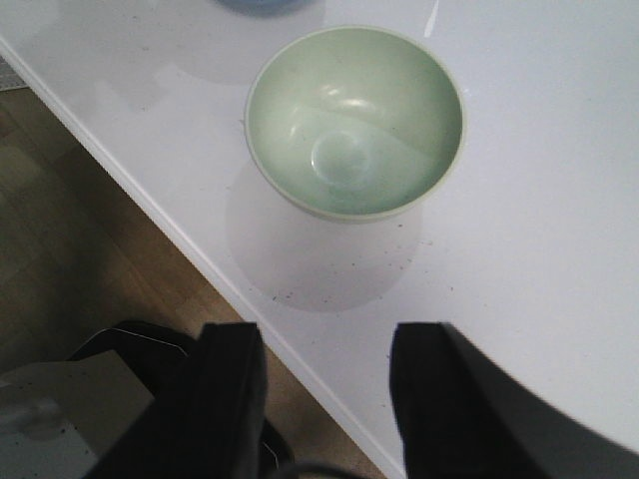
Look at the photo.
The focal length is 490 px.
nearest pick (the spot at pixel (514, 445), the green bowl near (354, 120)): The spot at pixel (514, 445).
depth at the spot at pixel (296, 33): 39 centimetres.
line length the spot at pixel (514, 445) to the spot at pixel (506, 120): 34 centimetres.
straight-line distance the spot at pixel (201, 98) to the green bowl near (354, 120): 12 centimetres.
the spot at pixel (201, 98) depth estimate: 37 centimetres.
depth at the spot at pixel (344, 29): 31 centimetres.
